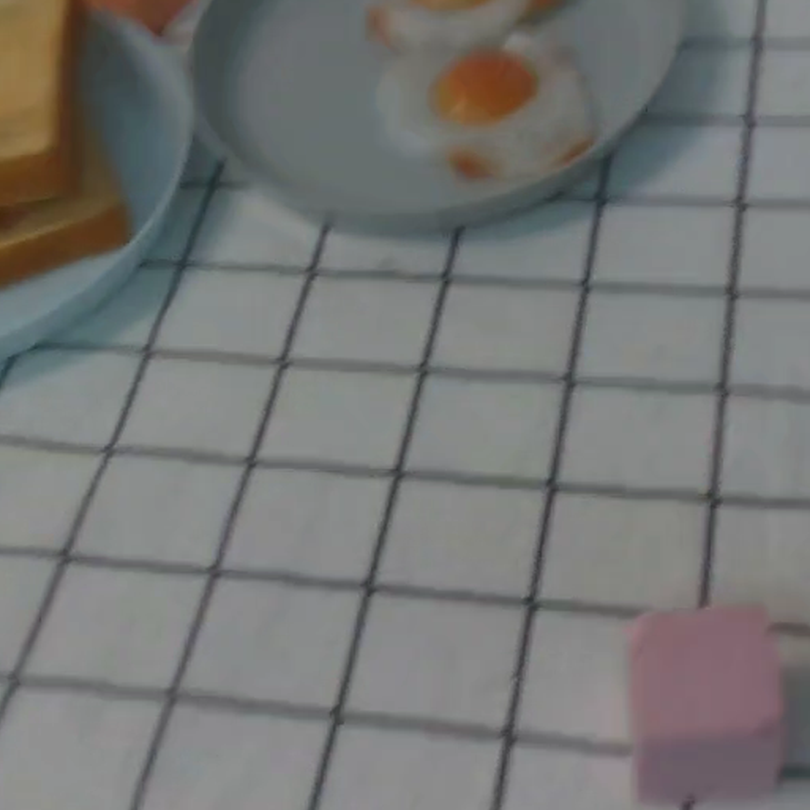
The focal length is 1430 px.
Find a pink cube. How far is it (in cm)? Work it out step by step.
Pixel: (703, 654)
Edge pixels: (700, 609), (712, 795)
Span in the image = √((712 - 700)² + (795 - 609)²) = 186 px
True span ≈ 4.7 cm
Distance from the camera = focal length × true span / span in the image = 1430 × 4.7 / 186 = 36.1 cm
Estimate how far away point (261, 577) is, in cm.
42.8
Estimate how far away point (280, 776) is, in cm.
38.8
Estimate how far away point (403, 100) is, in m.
0.54
